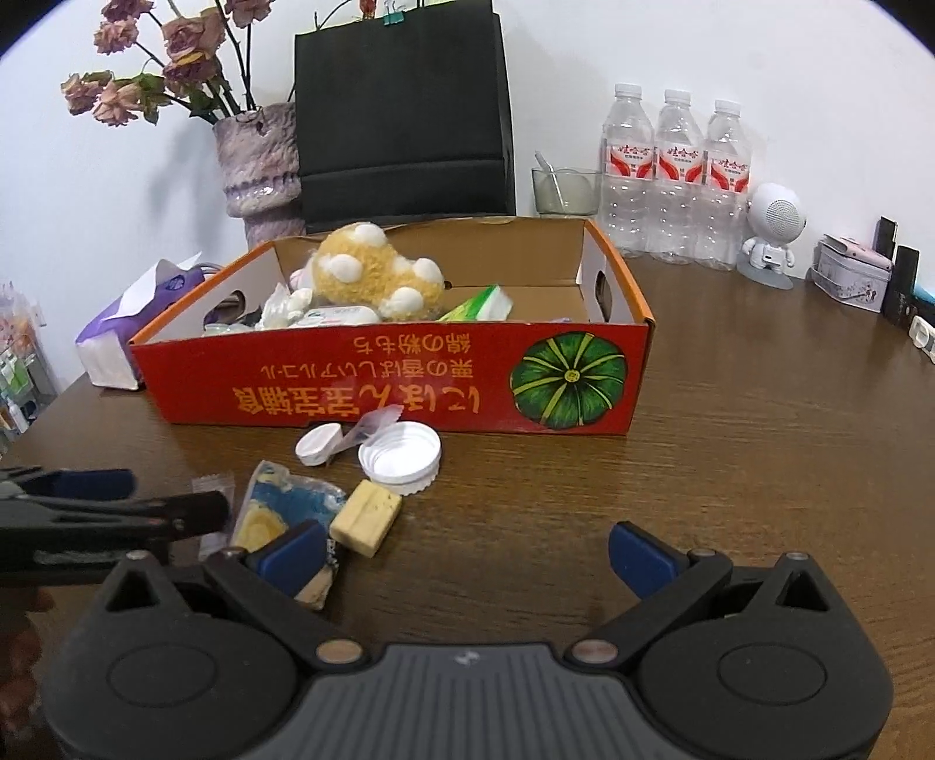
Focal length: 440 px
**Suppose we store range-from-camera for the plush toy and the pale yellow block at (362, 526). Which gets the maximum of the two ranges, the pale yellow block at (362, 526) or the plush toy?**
The plush toy.

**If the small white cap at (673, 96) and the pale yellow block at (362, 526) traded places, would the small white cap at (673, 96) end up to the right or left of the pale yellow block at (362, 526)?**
Left.

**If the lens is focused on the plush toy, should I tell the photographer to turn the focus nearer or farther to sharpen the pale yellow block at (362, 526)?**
Nearer.

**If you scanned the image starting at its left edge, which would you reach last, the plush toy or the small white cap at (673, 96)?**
The small white cap.

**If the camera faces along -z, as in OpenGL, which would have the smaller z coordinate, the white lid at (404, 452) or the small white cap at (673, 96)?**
The small white cap.

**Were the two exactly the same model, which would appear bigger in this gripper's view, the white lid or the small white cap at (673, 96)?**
The white lid.

